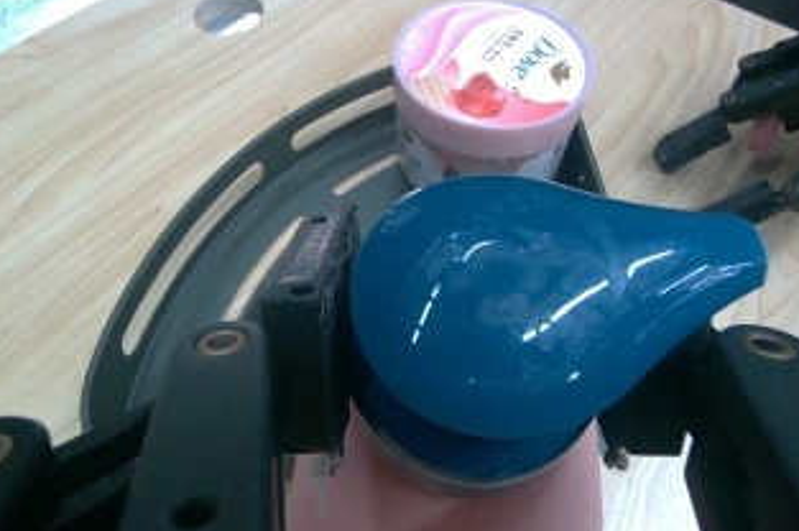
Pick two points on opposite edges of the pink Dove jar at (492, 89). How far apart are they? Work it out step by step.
Real size ≈ 9.2 cm
Endpoints: (394, 96), (590, 84)
Apparent size = sqrt((590 - 394)^2 + (96 - 84)^2) = 196 px
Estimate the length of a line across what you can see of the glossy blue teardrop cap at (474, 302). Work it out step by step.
Real size ≈ 4.5 cm
Endpoints: (354, 280), (680, 340)
Apparent size = sqrt((680 - 354)^2 + (340 - 280)^2) = 331 px
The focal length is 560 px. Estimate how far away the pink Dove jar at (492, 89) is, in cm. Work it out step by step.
Distance from the camera = focal length * real size / apparent size = 560 * 9.2 / 196 = 26.3 cm
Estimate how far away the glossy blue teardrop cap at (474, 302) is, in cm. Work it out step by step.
Distance from the camera = focal length * real size / apparent size = 560 * 4.5 / 331 = 7.6 cm
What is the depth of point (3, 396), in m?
0.245
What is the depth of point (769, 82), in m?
0.285
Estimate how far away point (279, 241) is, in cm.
29.1
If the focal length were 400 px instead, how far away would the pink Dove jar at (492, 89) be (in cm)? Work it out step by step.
Distance from the camera = focal length * real size / apparent size = 400 * 9.2 / 196 = 18.8 cm
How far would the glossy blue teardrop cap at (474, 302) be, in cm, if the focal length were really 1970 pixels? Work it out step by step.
Distance from the camera = focal length * real size / apparent size = 1970 * 4.5 / 331 = 26.8 cm
